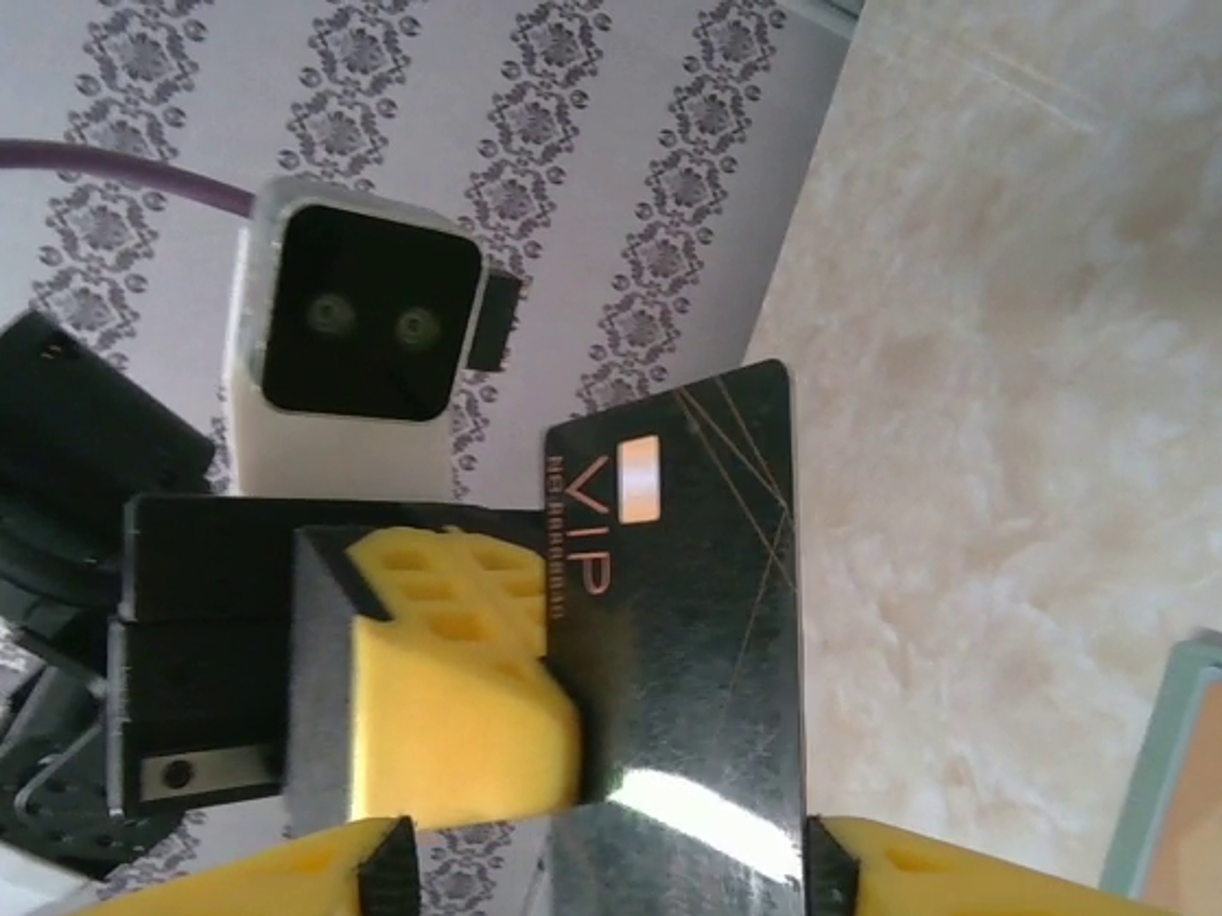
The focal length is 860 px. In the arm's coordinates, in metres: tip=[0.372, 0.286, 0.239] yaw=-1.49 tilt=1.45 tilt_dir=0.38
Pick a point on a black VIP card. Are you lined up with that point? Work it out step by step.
Black VIP card: pixel (683, 635)
Where the gripper would land if lowered vertically: (744, 883)
Gap right in the picture ≈ 0.009 m (measured in the arm's xy plane; from this camera angle, the point appears left of the landing spot)
Gap up in the picture ≈ 0.026 m
Picture right, in the arm's axes = (cos(yaw), sin(yaw)) = (cos(-1.49), sin(-1.49)) = (0.081, -0.997)
Picture up, in the arm's axes = (-sin(yaw), cos(yaw)) = (0.997, 0.081)
Move = gap right · picture right + gap up · picture up = 0.009 · (0.081, -0.997) + 0.026 · (0.997, 0.081) = (0.027, -0.007) m
Goal = tip + move = (0.372, 0.286) + (0.027, -0.007) = (0.399, 0.279) m
Length of the move = √(0.027² + (-0.007)²) = 0.028 m
Lined up (within 0.02 m)? 0.028 ≥ 0.02, so no
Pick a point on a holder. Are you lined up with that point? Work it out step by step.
Holder: pixel (1157, 755)
Where the gripper would land if lowered vertically: (744, 883)
Gap right in the picture ≈ -0.065 m (measured in the arm's xy plane; from this camera angle, the point appears right of the landing spot)
Gap up in the picture ≈ 0.101 m
Picture right, in the arm's axes = (cos(yaw), sin(yaw)) = (cos(-1.49), sin(-1.49)) = (0.081, -0.997)
Picture up, in the arm's axes = (-sin(yaw), cos(yaw)) = (0.997, 0.081)
Move = gap right · picture right + gap up · picture up = -0.065 · (0.081, -0.997) + 0.101 · (0.997, 0.081) = (0.095, 0.073) m
Goal = tip + move = (0.372, 0.286) + (0.095, 0.073) = (0.467, 0.359) m
Length of the move = √(0.095² + 0.073²) = 0.120 m
Lined up (within 0.02 m)? 0.120 ≥ 0.02, so no
